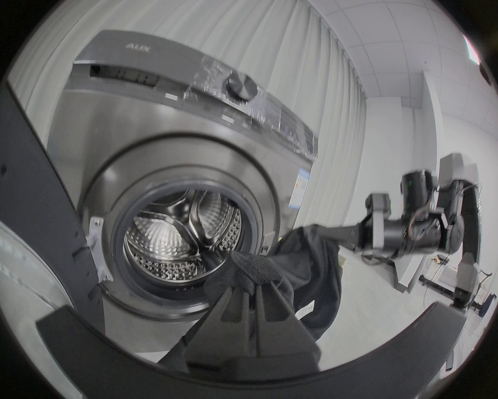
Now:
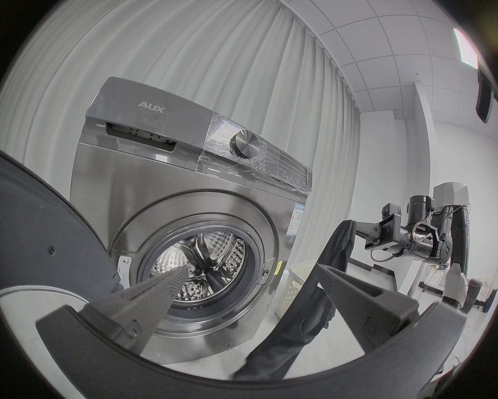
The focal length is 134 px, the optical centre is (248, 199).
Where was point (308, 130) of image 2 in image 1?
[313, 107]
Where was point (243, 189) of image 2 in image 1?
[237, 138]
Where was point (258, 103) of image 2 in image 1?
[259, 76]
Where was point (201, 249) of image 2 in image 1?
[195, 226]
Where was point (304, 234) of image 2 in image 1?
[306, 216]
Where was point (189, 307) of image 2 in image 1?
[178, 287]
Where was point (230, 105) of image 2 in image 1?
hidden
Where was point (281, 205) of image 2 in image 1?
[283, 168]
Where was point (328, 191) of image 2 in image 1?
[332, 173]
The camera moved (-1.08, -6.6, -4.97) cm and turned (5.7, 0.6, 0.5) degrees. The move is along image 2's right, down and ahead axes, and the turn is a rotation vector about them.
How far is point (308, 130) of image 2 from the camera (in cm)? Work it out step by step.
In image 1: (313, 107)
Lens distortion: too large to triangulate
Depth by eye: about 104.6 cm
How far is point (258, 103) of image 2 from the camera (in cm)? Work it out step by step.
In image 1: (259, 76)
Lens distortion: too large to triangulate
Depth by eye: about 77.2 cm
